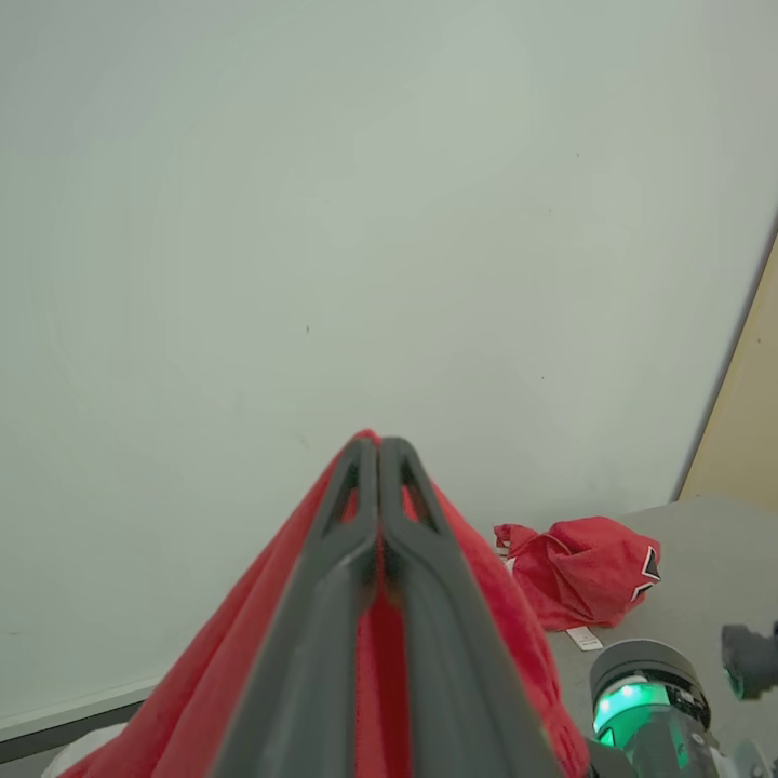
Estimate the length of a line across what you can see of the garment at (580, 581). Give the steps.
Physical size ≈ 11.9 cm
Endpoints: (575, 520), (585, 627)
Apparent size = sqrt((585 - 575)^2 + (627 - 520)^2) = 107 px
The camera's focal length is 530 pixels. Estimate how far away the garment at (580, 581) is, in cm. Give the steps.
Depth = focal length * physical size / apparent size = 530 * 11.9 / 107 = 58.9 cm
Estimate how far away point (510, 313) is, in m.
0.936
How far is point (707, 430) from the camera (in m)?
1.473
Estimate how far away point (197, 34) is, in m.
0.540
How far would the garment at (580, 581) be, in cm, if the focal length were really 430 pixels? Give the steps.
Depth = focal length * physical size / apparent size = 430 * 11.9 / 107 = 47.8 cm
